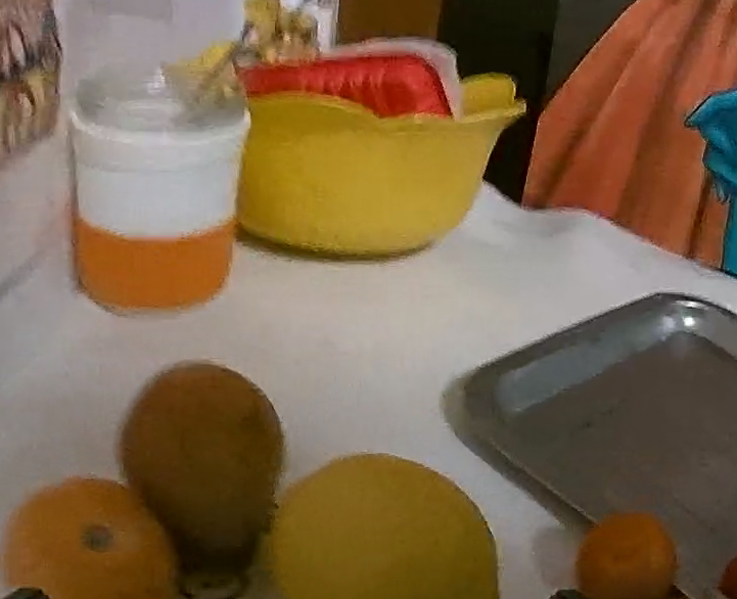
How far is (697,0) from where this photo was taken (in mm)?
698

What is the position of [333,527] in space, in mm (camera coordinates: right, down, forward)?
(-8, 56, 180)

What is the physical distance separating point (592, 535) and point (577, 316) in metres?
0.215

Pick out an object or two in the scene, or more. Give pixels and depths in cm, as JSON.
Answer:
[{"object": "brown kiwi", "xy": [205, 461], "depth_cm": 20.2}, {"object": "yellow lemon", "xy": [381, 555], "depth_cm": 17.6}, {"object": "tray", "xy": [701, 410], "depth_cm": 33.9}]

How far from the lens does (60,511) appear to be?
176mm

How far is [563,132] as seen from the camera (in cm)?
78.7

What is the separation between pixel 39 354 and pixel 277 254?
0.167 m

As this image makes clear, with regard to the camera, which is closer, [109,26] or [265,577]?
[265,577]

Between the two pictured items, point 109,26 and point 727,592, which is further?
point 109,26

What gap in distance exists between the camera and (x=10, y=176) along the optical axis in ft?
0.937

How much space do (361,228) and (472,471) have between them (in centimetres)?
17.7

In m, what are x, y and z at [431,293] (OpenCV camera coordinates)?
(0.035, -0.003, 0.422)

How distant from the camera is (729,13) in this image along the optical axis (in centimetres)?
69.7

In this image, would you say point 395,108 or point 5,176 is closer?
point 5,176

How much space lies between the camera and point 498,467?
11.32 inches

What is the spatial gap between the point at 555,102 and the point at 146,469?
0.680 metres

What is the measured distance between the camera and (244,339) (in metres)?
0.348

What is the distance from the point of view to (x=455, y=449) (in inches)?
11.62
